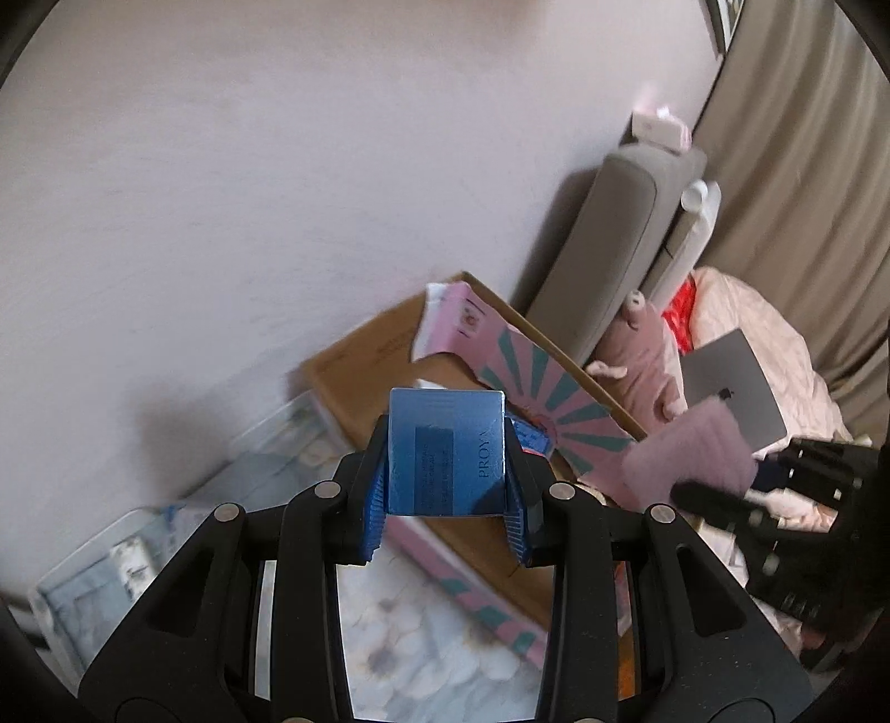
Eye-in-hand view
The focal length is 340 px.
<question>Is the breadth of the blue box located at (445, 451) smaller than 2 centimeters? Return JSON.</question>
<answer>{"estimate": false}</answer>
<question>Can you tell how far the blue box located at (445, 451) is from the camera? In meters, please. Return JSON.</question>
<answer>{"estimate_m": 0.099}</answer>
